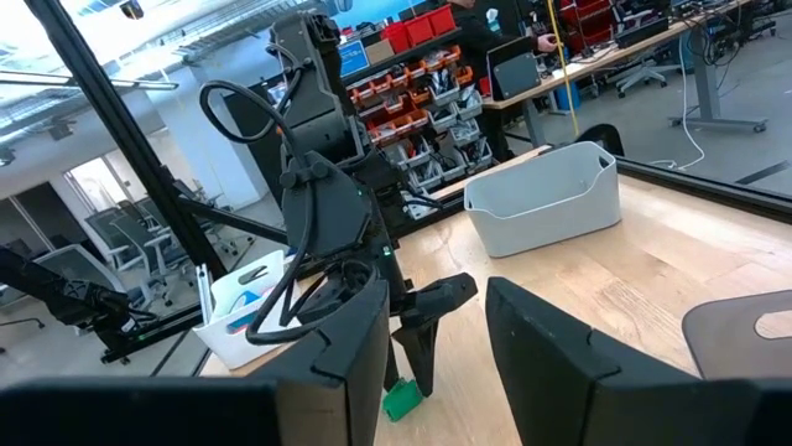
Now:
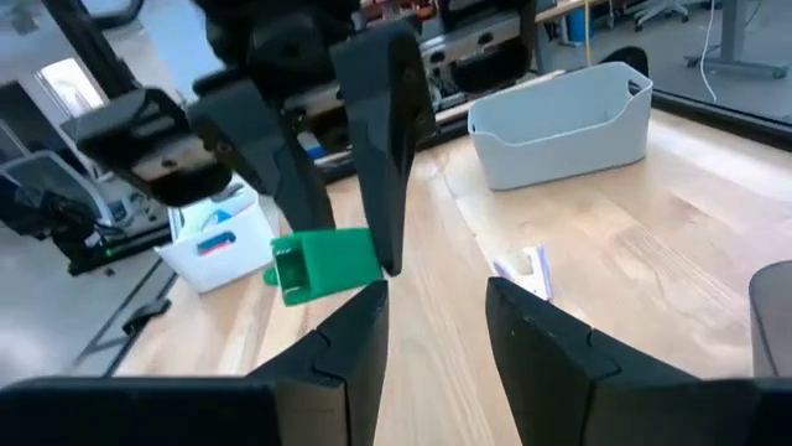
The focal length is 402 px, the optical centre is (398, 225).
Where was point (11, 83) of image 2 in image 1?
[43, 183]
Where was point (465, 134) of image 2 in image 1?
[463, 210]
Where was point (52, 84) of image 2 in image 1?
[79, 182]
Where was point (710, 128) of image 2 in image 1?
[675, 191]
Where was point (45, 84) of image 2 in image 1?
[73, 182]
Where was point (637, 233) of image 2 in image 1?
[617, 288]
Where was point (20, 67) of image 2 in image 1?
[53, 169]
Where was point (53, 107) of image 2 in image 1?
[79, 202]
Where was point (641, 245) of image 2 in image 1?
[621, 298]
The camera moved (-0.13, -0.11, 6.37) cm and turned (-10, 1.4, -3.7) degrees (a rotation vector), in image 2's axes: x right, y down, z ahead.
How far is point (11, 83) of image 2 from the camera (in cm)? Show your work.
In image 1: (43, 183)
Lens distortion: small
With the camera's turn undone = (43, 183) rotated by (10, -1.4, 3.7) degrees = (16, 83)
Disparity in x = 16 - 11 = 5 px, too small to triangulate
Estimated depth ≈ 361.3 cm
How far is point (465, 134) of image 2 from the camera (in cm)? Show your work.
In image 1: (463, 210)
Lens distortion: small
With the camera's turn undone = (463, 210) rotated by (10, -1.4, 3.7) degrees = (457, 143)
Disparity in y = 143 - 134 = 9 px, too small to triangulate
Estimated depth ≈ 68.9 cm
